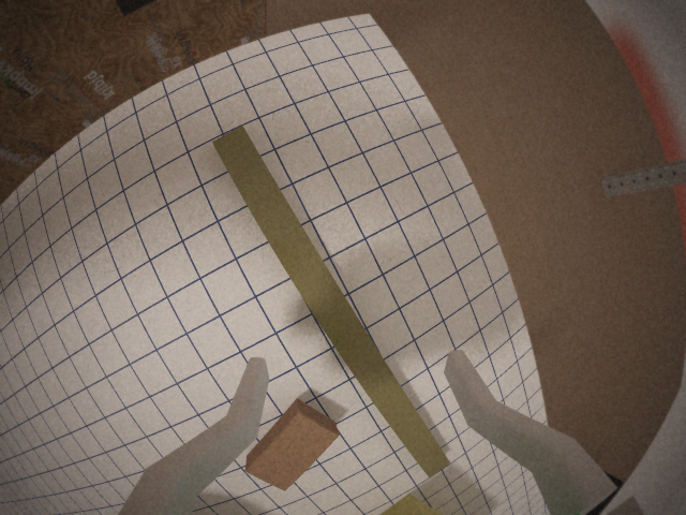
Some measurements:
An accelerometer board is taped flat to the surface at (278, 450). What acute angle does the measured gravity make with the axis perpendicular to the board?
0 deg.
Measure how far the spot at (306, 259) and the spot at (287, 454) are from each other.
0.103 metres.
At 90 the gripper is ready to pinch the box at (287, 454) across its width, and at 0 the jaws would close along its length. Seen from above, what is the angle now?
50 deg.
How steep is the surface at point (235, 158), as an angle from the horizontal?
0 deg.
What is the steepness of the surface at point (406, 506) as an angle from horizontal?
90 deg.
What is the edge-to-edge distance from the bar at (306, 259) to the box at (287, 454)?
0.024 metres.
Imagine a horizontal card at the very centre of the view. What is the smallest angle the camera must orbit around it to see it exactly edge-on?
78 deg.
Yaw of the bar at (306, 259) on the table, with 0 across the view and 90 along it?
58 deg.
